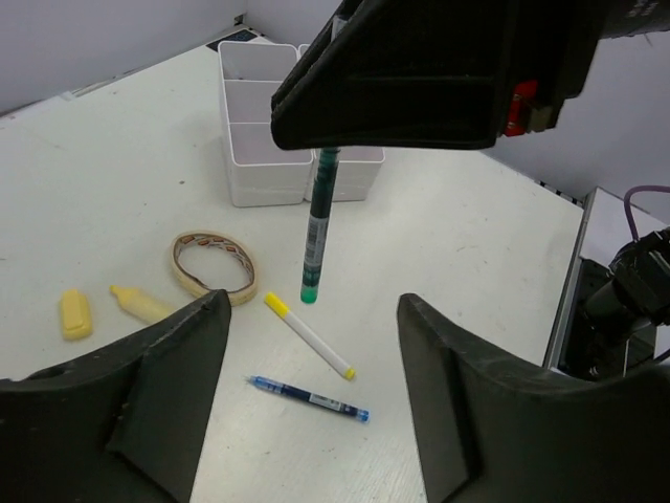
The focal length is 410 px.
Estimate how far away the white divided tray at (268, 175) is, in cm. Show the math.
True span ≈ 19.8 cm
Edge pixels: (259, 44), (273, 204)
Apparent span = √((273 − 259)² + (204 − 44)²) = 161 px
Depth = focal length × true span ÷ apparent span = 410 × 19.8 ÷ 161 = 50.4 cm
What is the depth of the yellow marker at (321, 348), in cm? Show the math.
True span ≈ 12.4 cm
Edge pixels: (266, 295), (353, 378)
Apparent span = √((353 − 266)² + (378 − 295)²) = 120 px
Depth = focal length × true span ÷ apparent span = 410 × 12.4 ÷ 120 = 42.4 cm
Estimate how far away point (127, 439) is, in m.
0.073
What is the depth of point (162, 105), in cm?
60.0
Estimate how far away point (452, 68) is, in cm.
13.2
